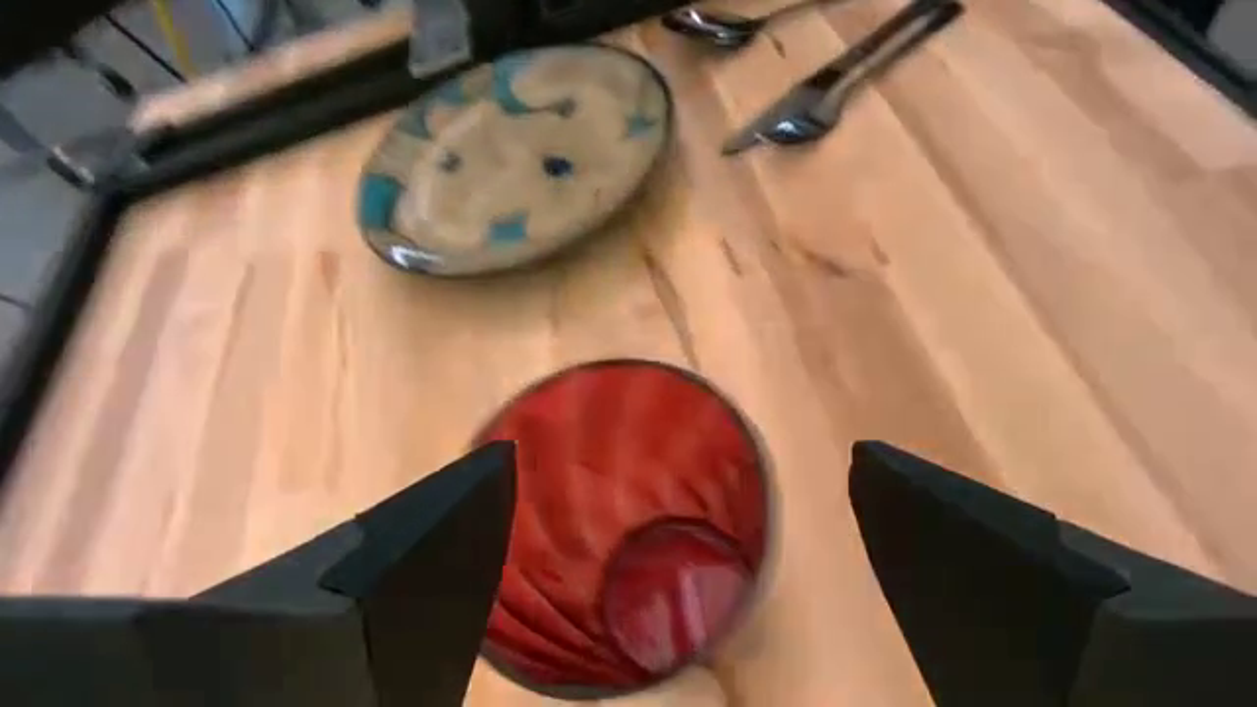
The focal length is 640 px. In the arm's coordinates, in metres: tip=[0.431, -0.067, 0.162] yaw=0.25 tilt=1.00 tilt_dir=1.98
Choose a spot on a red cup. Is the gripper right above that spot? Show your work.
Red cup: pixel (639, 533)
Where the gripper would land: (730, 564)
Error right in the image: about -0.022 m
Error up in the image: about 0.011 m
Image right, in the arm's axes = (cos(yaw), sin(yaw)) = (cos(0.25), sin(0.25)) = (0.969, 0.247)
Image up, in the arm's axes = (-sin(yaw), cos(yaw)) = (-0.247, 0.969)
Move = error right * image right + error up * image up = -0.022 * (0.969, 0.247) + 0.011 * (-0.247, 0.969) = (-0.024, 0.005) m
New position = tip + move = (0.431, -0.067) + (-0.024, 0.005) = (0.407, -0.062) m
Length of the move = sqrt((-0.024)^2 + 0.005^2) = 0.025 m
Lined up (within 0.02 m)? 0.025 >= 0.02, so no
